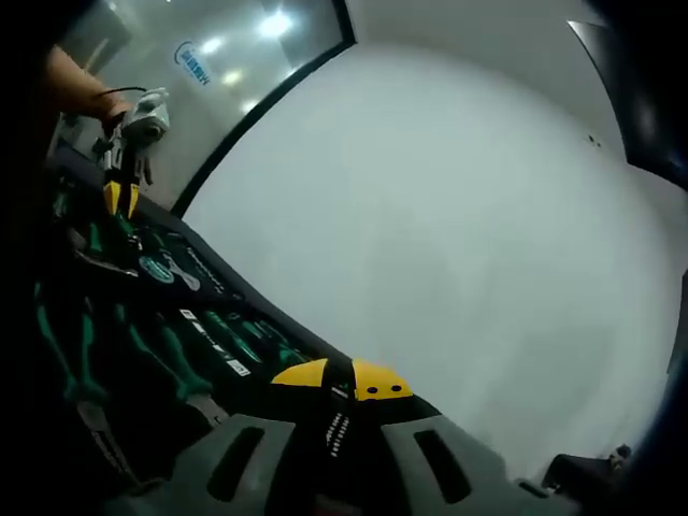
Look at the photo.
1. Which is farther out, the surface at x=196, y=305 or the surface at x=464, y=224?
the surface at x=464, y=224
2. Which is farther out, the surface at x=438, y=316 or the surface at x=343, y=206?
the surface at x=343, y=206
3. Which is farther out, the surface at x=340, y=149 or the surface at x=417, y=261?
the surface at x=340, y=149
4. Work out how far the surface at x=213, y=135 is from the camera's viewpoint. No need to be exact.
approximately 32 inches
